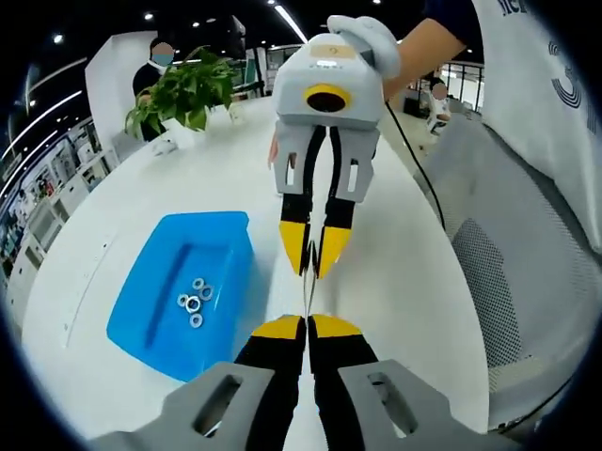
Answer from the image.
Query: Between point [443, 240] and point [210, 169], which is nearer the lens?
Result: point [443, 240]
Query: Is point [402, 347] more than 3 in from where the picture was taken?
Result: yes
Query: How far does the camera sit from point [267, 153] (inches)? Digits only.
Result: 17.4
Query: What is the distance between the camera and point [285, 276] (inches)? Digits only.
Result: 8.0
